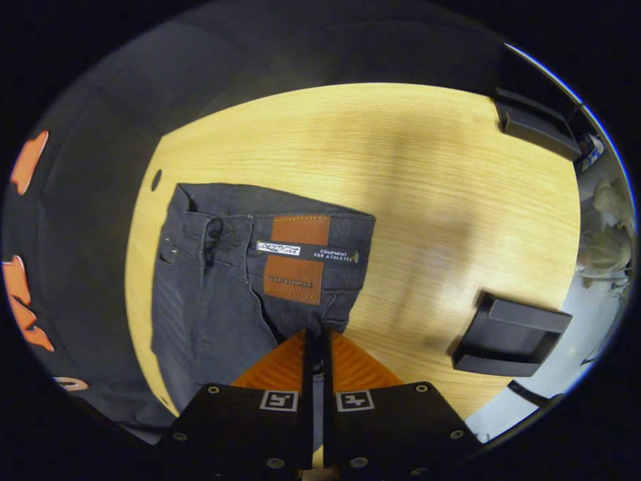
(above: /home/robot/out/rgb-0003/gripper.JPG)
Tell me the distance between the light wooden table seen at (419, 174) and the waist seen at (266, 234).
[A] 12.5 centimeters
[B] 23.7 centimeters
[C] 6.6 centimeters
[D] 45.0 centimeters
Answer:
A
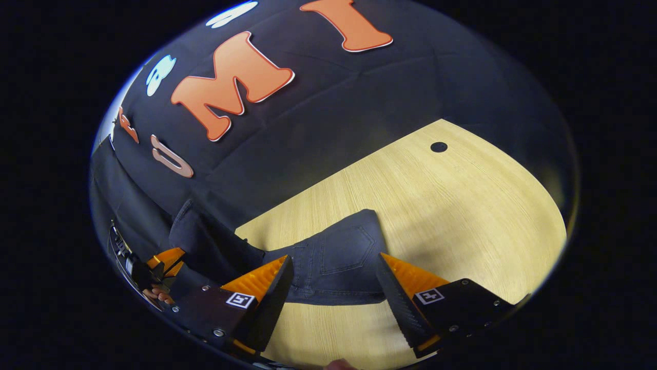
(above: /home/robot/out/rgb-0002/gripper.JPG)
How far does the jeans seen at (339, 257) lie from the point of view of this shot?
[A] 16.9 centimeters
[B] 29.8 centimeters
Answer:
B
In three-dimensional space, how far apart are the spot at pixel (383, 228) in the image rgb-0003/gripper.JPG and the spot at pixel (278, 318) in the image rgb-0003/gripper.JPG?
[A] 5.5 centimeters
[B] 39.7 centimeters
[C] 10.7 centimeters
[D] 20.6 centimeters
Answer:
C
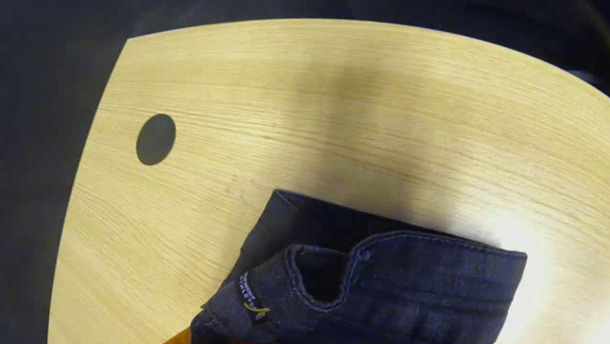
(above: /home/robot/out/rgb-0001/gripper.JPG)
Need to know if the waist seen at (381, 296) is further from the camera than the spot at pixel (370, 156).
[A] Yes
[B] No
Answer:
B
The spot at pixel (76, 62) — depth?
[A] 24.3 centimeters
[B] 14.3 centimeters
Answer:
A
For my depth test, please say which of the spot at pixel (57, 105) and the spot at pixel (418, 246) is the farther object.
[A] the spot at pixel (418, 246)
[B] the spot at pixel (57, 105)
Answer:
B
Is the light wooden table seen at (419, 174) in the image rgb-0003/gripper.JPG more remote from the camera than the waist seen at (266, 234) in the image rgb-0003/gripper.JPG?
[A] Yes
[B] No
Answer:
B
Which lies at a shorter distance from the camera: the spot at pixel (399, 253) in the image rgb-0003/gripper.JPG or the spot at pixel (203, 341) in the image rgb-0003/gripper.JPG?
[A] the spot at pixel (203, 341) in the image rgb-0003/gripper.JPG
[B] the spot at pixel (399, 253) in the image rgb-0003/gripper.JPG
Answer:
B
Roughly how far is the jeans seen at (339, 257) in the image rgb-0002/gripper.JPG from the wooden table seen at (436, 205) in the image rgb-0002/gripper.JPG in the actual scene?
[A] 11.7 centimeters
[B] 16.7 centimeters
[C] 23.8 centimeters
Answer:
C
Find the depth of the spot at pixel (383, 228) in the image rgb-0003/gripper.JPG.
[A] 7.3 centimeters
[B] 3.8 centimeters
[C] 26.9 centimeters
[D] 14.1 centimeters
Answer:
D
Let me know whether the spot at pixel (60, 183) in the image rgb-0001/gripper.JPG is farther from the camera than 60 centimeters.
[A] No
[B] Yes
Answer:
A
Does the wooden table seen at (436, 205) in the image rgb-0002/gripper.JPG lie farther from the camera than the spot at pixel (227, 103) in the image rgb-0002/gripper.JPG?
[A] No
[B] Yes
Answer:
A
